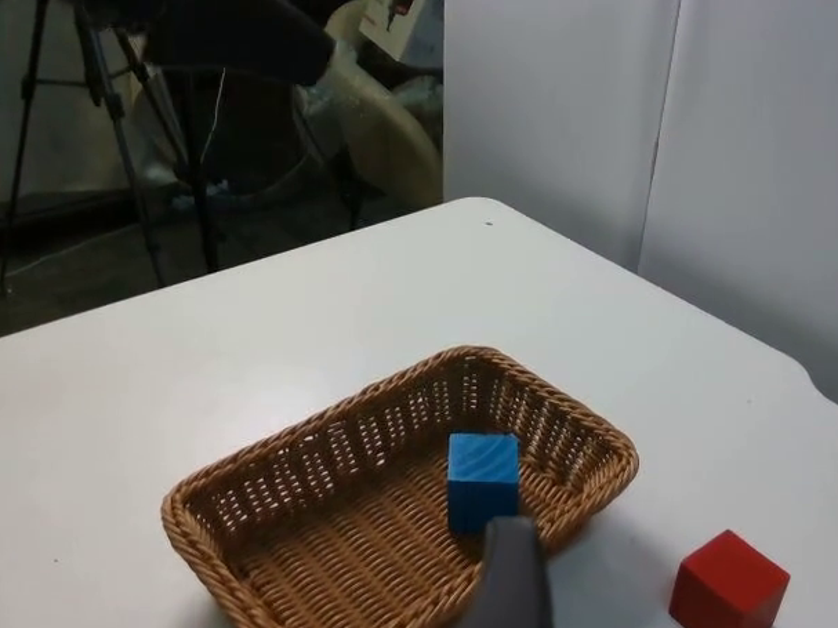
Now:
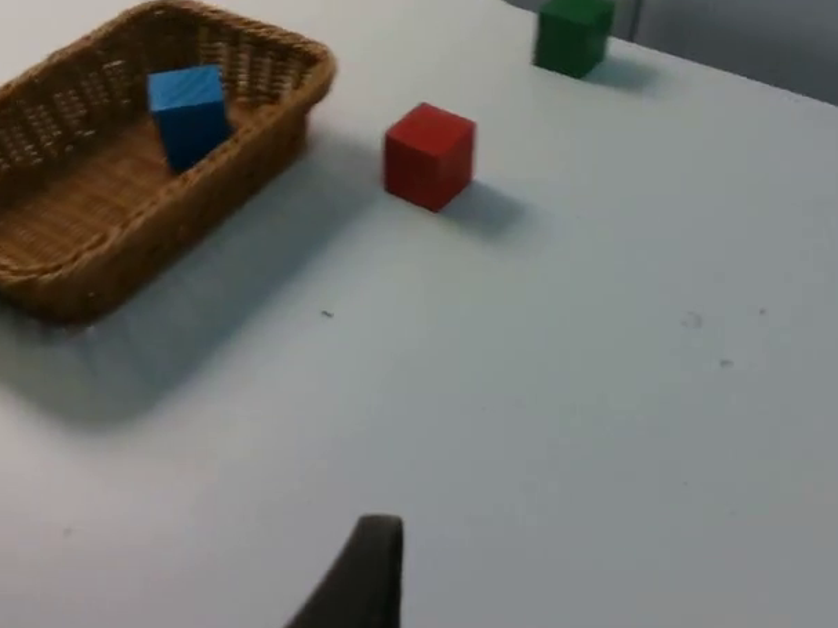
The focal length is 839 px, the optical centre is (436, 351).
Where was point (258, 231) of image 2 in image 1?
hidden
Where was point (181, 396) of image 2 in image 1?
out of view
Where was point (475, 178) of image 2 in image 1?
[774, 626]
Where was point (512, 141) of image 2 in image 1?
[821, 582]
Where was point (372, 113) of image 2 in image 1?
[661, 503]
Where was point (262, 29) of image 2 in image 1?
[566, 403]
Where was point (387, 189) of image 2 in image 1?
[670, 613]
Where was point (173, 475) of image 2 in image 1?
out of view
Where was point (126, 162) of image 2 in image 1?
[406, 505]
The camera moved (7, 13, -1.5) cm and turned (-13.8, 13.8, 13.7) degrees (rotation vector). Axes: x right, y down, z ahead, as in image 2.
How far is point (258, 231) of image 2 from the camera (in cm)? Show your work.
In image 1: hidden, so can't triangulate
Estimated depth ~ 60.2 cm
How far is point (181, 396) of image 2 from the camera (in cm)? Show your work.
In image 1: out of view, so can't triangulate
Estimated depth ~ 50.1 cm
